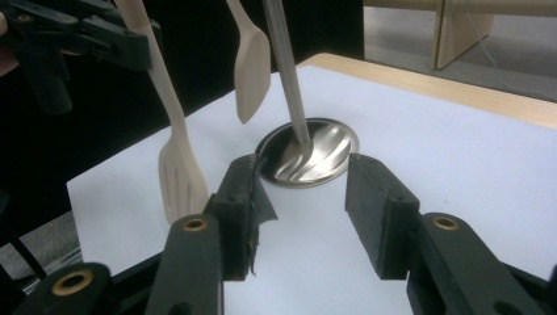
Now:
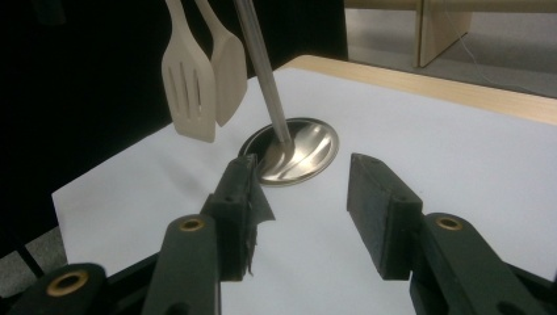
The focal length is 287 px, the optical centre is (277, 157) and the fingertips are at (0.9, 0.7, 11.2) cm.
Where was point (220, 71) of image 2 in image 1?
[245, 67]
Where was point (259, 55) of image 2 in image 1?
[284, 53]
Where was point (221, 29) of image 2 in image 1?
[248, 24]
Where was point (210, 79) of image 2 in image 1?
[237, 77]
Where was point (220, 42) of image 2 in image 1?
[246, 37]
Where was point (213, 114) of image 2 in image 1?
[236, 111]
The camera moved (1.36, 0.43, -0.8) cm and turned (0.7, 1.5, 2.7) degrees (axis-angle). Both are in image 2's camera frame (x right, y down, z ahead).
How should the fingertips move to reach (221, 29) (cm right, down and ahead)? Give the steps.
In image 1: (248, 24)
Lens distortion: small, but there's too little parallax to triangulate reliably
Depth ~ 31.9 cm
Right of the camera = (x - centre x) * depth / focal length = (221 - 277) * 31.9 / 287 = -6.2 cm
Down from the camera = (y - centre y) * depth / focal length = (29 - 157) * 31.9 / 287 = -14.2 cm
Offset = (right, down, depth) - fingertips = (-6.2, -14.2, 31.9) - (0.9, 0.7, 11.2) = (-7.1, -14.9, 20.7) cm
Would the fingertips close on that exact spot? no
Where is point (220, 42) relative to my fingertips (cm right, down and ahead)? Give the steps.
In image 1: (246, 37)
Lens distortion: small, but there's too little parallax to triangulate reliably
Depth ~ 32.3 cm
Right of the camera ~ -6.6 cm
Down from the camera ~ -13.0 cm
Offset = (right, down, depth) - fingertips = (-6.6, -13.0, 32.3) - (0.9, 0.7, 11.2) = (-7.5, -13.7, 21.1) cm
Would the fingertips close on that exact spot? no
